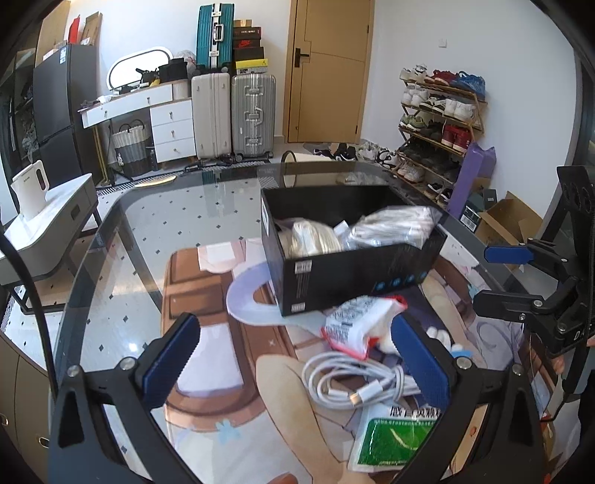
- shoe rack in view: yes
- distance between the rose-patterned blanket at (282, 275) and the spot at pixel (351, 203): no rose-patterned blanket in view
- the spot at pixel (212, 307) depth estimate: 0.209 m
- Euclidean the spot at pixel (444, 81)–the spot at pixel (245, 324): 1.730 m
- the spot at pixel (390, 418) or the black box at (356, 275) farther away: the black box at (356, 275)
